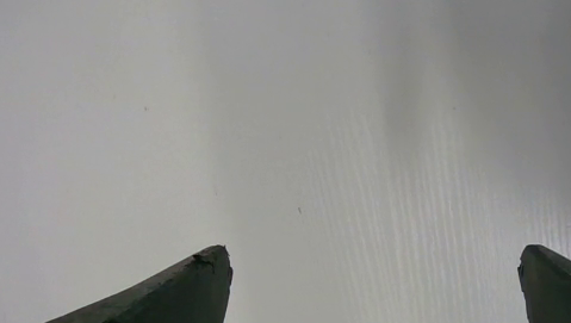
Q1. I'd like the distance from the camera to point 484,43. (in cm) No need to be exact.
A1. 25

Q2. How far does the camera sit from point 163,120 (cm)? No need to be exact.
A2. 37

Q3. Tell me the distance from the viewpoint to point 160,10. (in cm) No need to be exact.
A3. 35

Q4. Depth check: is point 335,91 in front of point 225,153 from the camera's point of view? Reply YES or NO.
A4. YES

Q5. camera distance: point 321,300 less than point 513,302? Reply YES or NO.
A5. NO

Q6. what is distance between point 163,120 and point 513,302
(in cm) No need to be exact.
A6. 25

Q7. Q: distance between point 321,300 and point 225,153 (cm)? No need to be exact.
A7. 11

Q8. how far away is point 335,91 from point 160,10
(in cm) No need to be exact.
A8. 13

